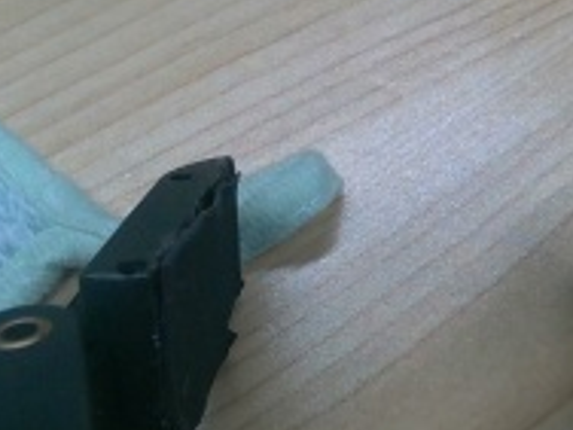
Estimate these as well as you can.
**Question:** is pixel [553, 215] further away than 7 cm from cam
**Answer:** yes

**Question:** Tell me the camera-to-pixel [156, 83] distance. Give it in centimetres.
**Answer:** 13.0

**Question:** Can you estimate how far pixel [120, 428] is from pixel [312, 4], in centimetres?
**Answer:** 9.5

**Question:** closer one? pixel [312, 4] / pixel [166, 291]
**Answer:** pixel [166, 291]

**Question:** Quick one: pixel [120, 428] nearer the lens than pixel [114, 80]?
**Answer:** yes

